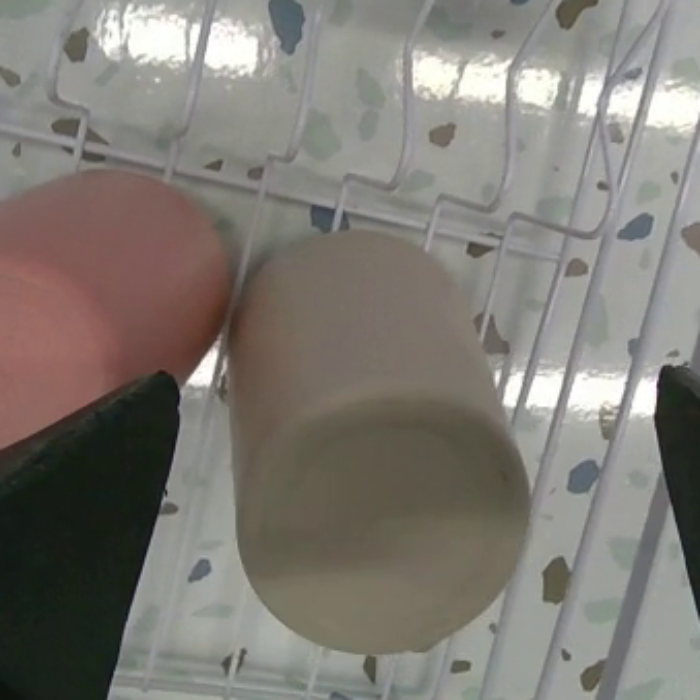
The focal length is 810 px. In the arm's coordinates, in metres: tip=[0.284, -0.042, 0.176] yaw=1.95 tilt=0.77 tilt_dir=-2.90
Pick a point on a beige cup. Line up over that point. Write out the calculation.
Beige cup: pixel (378, 467)
Spot straight below the gripper: (409, 356)
Gap right in the image ~ -0.007 m
Gap up in the image ~ -0.020 m
Image right, in the arm's axes = (cos(yaw), sin(yaw)) = (cos(1.95), sin(1.95)) = (-0.370, 0.929)
Image up, in the arm's axes = (-sin(yaw), cos(yaw)) = (-0.929, -0.370)
Move = gap right * image right + gap up * image up = -0.007 * (-0.370, 0.929) + (-0.020) * (-0.929, -0.370) = (0.021, 0.001) m
Goal = tip + move = (0.284, -0.042) + (0.021, 0.001) = (0.305, -0.041) m
Length of the move = sqrt(0.021**2 + 0.001**2) = 0.021 m
Lined up before the move (within 0.02 m)? 0.021 >= 0.02, so no
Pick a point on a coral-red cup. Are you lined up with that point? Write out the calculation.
Coral-red cup: pixel (85, 283)
Spot straight below the gripper: (409, 356)
Gap right in the image ~ -0.069 m
Gap up in the image ~ 0.014 m
Image right, in the arm's axes = (cos(yaw), sin(yaw)) = (cos(1.95), sin(1.95)) = (-0.370, 0.929)
Image up, in the arm's axes = (-sin(yaw), cos(yaw)) = (-0.929, -0.370)
Move = gap right * image right + gap up * image up = -0.069 * (-0.370, 0.929) + 0.014 * (-0.929, -0.370) = (0.013, -0.069) m
Goal = tip + move = (0.284, -0.042) + (0.013, -0.069) = (0.297, -0.111) m
Length of the move = sqrt(0.013**2 + (-0.069)**2) = 0.070 m
Lined up (within 0.02 m)? 0.070 >= 0.02, so no
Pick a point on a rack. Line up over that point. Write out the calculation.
Rack: pixel (232, 653)
Spot straight below the gripper: (409, 356)
Gap right in the image ~ -0.058 m
Gap up in the image ~ -0.148 m
Image right, in the arm's axes = (cos(yaw), sin(yaw)) = (cos(1.95), sin(1.95)) = (-0.370, 0.929)
Image up, in the arm's axes = (-sin(yaw), cos(yaw)) = (-0.929, -0.370)
Move = gap right * image right + gap up * image up = -0.058 * (-0.370, 0.929) + (-0.148) * (-0.929, -0.370) = (0.159, 0.001) m
Goal = tip + move = (0.284, -0.042) + (0.159, 0.001) = (0.443, -0.041) m
Length of the move = sqrt(0.159**2 + 0.001**2) = 0.159 m
Lined up before the move (within 0.02 m)? 0.159 >= 0.02, so no
